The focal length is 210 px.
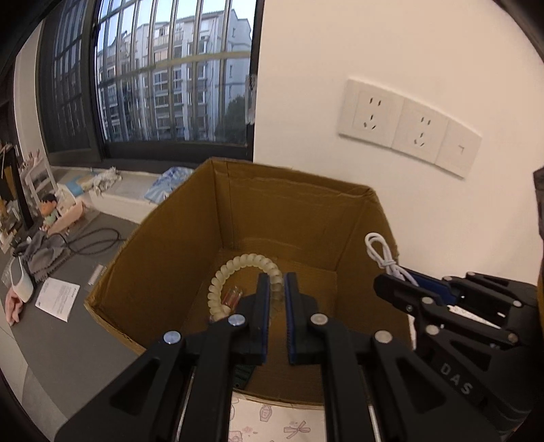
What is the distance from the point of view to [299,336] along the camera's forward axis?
0.243 ft

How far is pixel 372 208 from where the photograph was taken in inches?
11.11

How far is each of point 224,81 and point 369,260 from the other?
596 millimetres

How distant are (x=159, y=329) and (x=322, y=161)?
354 mm

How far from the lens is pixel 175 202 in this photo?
0.851ft

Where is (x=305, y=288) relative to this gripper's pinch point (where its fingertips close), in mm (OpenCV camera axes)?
(57, 92, 268)

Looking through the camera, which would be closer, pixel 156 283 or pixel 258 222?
pixel 156 283

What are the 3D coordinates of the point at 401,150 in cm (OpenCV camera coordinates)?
(19.1, -11.4, 26.3)

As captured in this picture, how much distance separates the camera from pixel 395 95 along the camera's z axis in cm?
21.4

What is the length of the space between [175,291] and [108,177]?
0.511 metres

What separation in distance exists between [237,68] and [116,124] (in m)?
0.598

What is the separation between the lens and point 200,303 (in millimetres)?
349

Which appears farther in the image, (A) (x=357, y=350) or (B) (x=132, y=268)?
(B) (x=132, y=268)

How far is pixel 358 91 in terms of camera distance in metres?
0.227

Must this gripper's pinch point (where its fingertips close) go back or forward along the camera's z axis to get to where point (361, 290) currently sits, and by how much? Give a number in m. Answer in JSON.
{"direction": "forward", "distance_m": 0.140}

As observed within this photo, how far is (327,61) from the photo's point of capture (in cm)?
21.1

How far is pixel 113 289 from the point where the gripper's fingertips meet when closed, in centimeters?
16.7

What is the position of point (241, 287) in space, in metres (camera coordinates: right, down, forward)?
(-0.069, 0.121, 0.385)

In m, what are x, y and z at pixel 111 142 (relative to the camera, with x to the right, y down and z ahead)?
(-0.624, -0.310, 0.553)

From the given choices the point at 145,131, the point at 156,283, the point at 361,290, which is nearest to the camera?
the point at 156,283

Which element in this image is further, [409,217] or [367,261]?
[409,217]

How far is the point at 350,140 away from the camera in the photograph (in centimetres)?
27.9

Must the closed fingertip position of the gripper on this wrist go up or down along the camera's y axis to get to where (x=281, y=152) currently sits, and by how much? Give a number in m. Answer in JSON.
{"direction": "up", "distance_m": 0.148}

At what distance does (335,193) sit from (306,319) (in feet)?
0.894

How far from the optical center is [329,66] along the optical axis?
0.705 feet

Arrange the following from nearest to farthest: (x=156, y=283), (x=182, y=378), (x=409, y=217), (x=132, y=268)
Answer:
1. (x=182, y=378)
2. (x=132, y=268)
3. (x=156, y=283)
4. (x=409, y=217)

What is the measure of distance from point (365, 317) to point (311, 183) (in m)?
0.215
